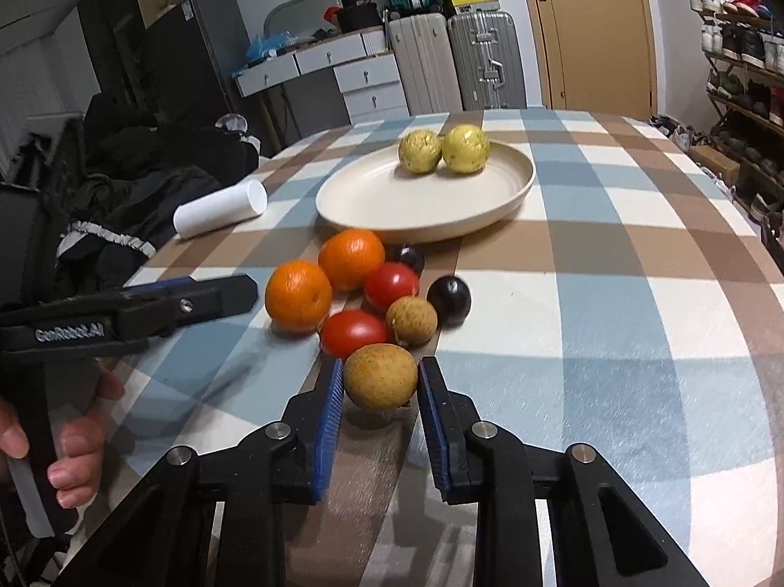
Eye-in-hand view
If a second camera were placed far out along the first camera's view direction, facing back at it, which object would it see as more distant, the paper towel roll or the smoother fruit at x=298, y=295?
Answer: The smoother fruit
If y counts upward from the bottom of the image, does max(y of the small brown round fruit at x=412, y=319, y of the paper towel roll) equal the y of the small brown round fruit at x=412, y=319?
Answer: No
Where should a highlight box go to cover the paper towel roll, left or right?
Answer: Left
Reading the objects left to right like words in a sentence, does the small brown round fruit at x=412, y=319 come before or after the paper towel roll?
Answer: After
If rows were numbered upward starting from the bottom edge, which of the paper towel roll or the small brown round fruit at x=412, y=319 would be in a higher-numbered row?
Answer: The paper towel roll
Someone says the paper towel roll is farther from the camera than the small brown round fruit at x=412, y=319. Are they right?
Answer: Yes
